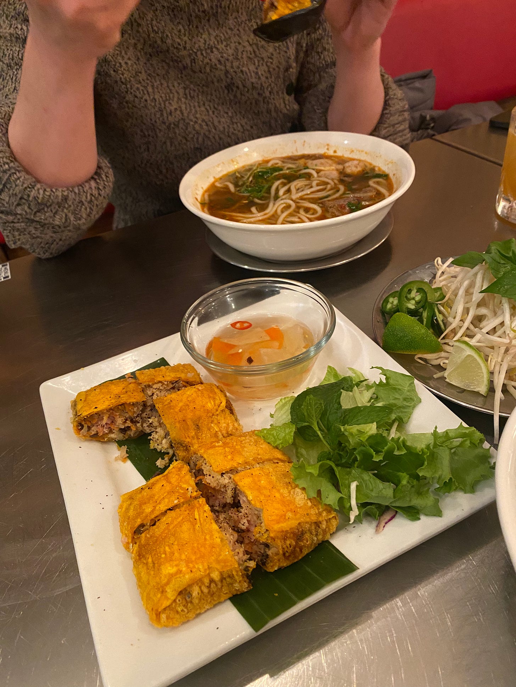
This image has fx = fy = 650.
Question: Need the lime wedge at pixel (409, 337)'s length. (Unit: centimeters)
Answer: 4.1 cm

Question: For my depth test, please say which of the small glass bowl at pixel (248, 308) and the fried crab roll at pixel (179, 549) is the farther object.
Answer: The small glass bowl

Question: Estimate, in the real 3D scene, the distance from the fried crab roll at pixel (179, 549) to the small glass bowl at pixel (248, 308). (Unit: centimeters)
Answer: 21.5 cm

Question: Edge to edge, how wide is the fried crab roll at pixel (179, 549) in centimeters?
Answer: 5.7 cm

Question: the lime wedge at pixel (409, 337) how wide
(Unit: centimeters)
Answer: 2.5 cm

